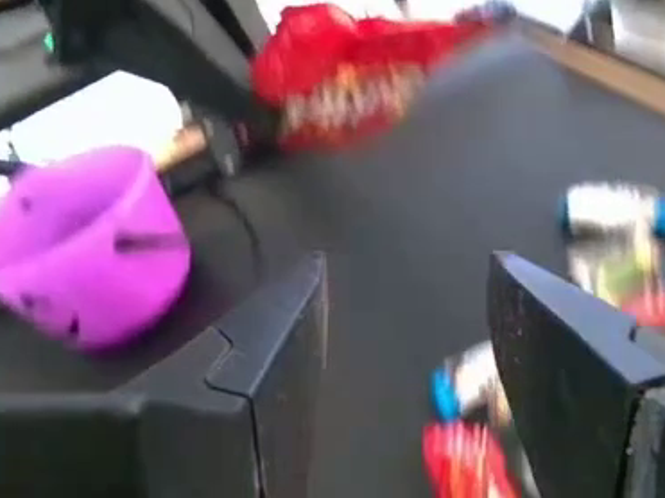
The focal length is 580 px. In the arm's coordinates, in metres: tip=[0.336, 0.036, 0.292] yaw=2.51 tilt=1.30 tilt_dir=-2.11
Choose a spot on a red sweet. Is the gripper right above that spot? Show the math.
Red sweet: at (466, 464)
Where the gripper would land: below the picture
Error right in the picture ≈ -0.035 m
Error up in the picture ≈ 0.098 m
Picture right, in the arm's axes = (cos(yaw), sin(yaw)) = (cos(2.51), sin(2.51)) = (-0.807, 0.590)
Picture up, in the arm's axes = (-sin(yaw), cos(yaw)) = (-0.590, -0.807)
Move = error right * picture right + error up * picture up = -0.035 * (-0.807, 0.590) + 0.098 * (-0.590, -0.807) = (-0.030, -0.100) m
Target = tip + move = (0.336, 0.036) + (-0.030, -0.100) = (0.306, -0.064) m
Length of the move = sqrt((-0.030)^2 + (-0.100)^2) = 0.104 m
Lined up (within 0.02 m)? 0.104 >= 0.02, so no
